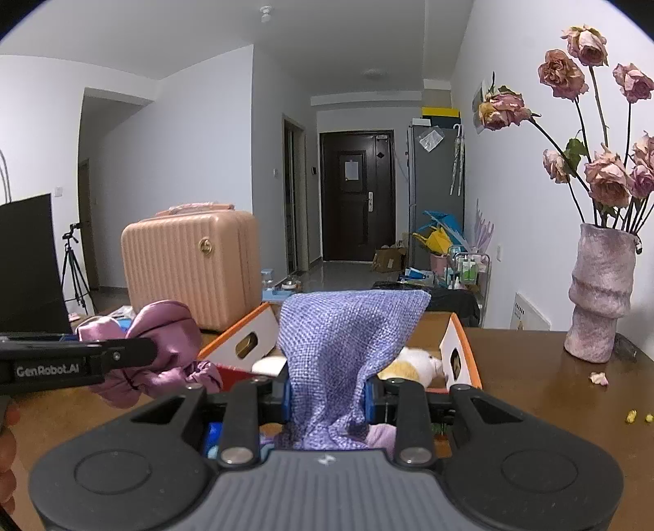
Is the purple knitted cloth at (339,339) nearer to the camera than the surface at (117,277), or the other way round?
purple knitted cloth at (339,339)
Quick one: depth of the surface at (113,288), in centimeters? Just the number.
351.4
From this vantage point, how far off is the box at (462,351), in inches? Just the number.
14.3
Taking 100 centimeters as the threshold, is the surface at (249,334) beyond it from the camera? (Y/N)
N.
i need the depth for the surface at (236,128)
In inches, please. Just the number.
99.0
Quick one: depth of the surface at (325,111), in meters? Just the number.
4.210
